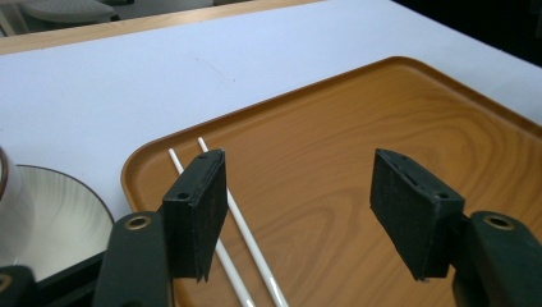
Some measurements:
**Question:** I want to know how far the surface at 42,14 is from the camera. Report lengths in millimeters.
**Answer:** 1358 millimeters

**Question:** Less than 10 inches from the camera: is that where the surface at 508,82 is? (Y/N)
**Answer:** N

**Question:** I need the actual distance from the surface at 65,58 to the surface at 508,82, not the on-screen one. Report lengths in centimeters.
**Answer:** 56.2 centimeters

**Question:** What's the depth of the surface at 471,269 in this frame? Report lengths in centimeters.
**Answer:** 6.4 centimeters

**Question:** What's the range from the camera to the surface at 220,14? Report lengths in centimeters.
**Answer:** 45.8 centimeters

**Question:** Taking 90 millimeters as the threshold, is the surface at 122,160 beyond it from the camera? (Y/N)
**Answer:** Y

